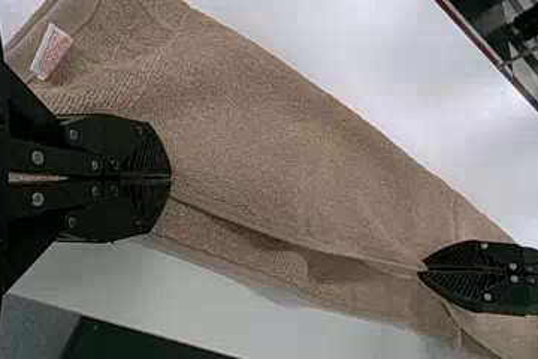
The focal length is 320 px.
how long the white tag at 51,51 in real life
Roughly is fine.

approx. 3 centimeters

